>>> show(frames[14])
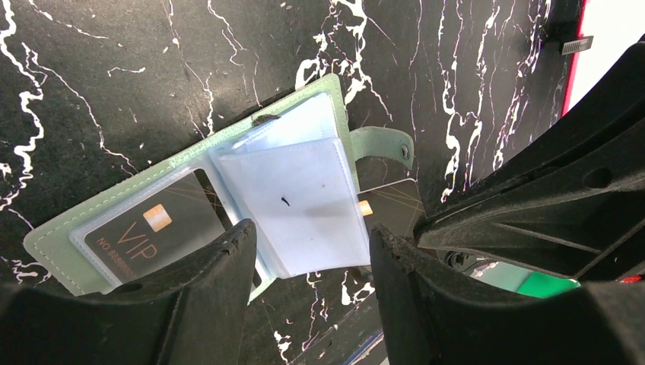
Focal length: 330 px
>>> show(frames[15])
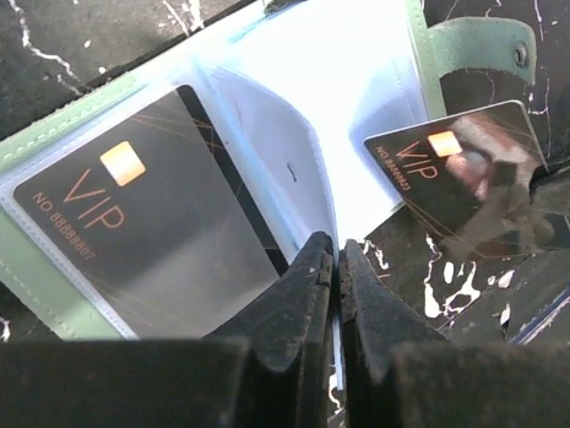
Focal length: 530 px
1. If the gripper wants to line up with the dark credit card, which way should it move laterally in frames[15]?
right
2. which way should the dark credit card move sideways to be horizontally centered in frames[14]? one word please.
right
